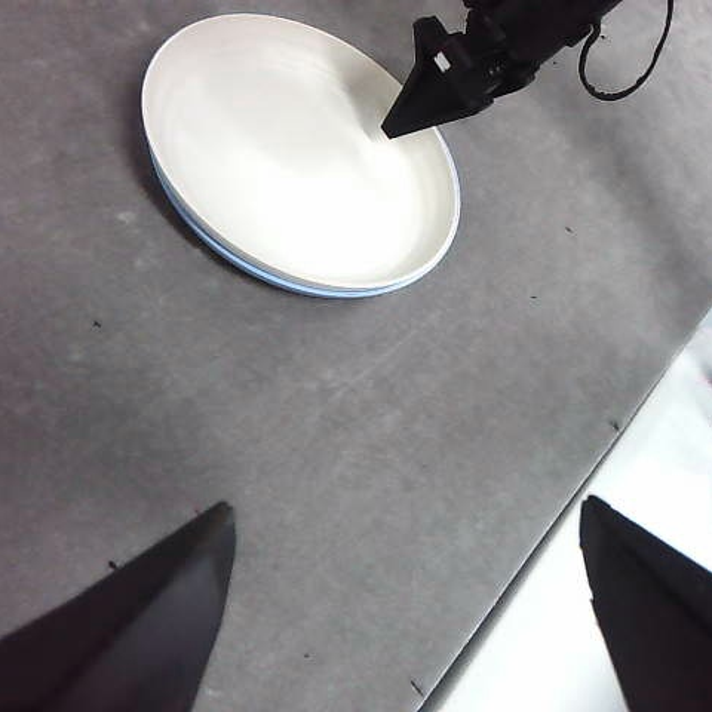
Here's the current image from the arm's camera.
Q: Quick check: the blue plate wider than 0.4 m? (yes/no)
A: no
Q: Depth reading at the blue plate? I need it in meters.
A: 0.383
